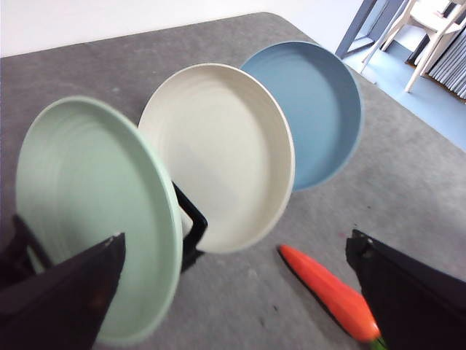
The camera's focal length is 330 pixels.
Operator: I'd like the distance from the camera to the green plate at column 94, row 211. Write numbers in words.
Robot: Thirty-one centimetres.
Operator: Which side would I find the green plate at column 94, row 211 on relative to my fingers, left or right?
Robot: Left.
